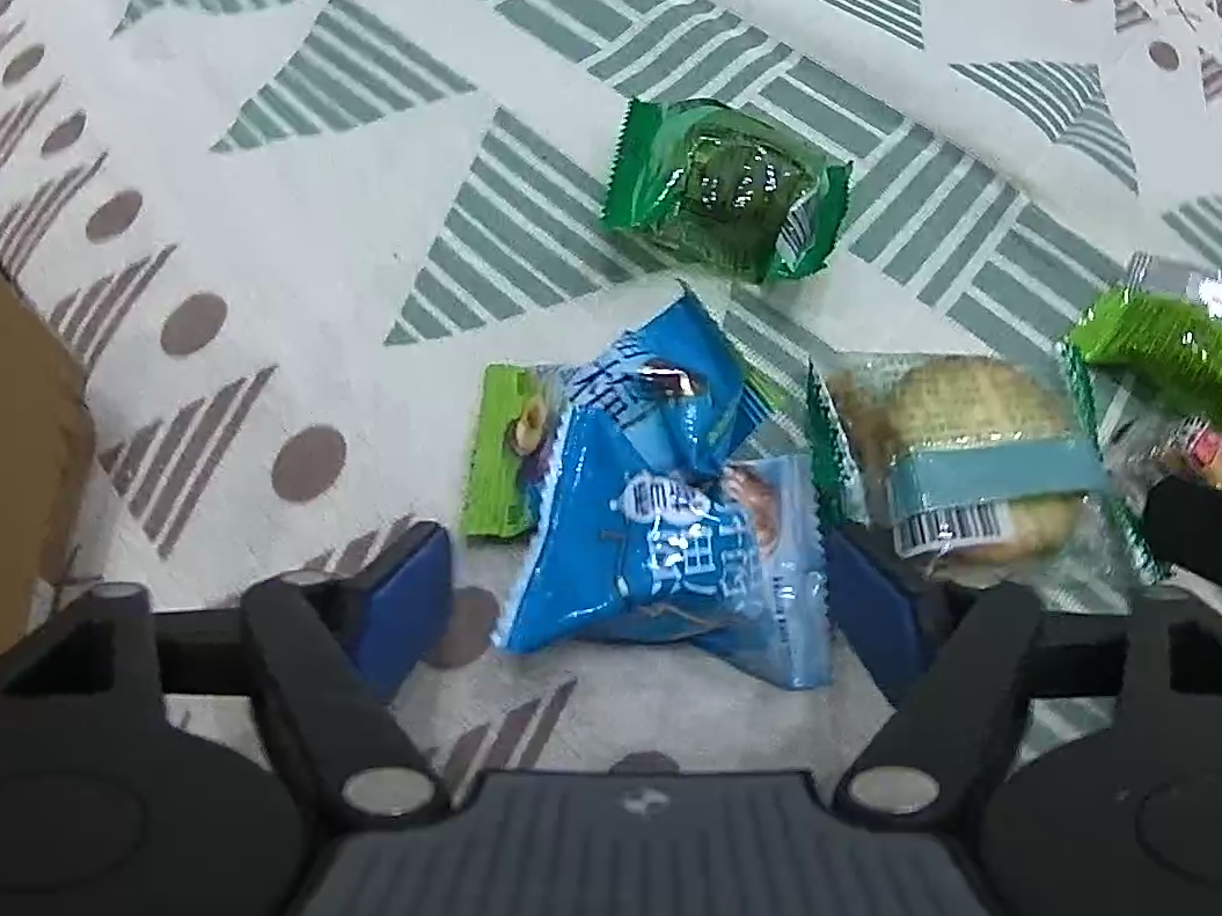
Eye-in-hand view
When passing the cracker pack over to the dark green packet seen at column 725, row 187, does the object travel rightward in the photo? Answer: No
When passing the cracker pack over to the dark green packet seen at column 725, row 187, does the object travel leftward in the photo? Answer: Yes
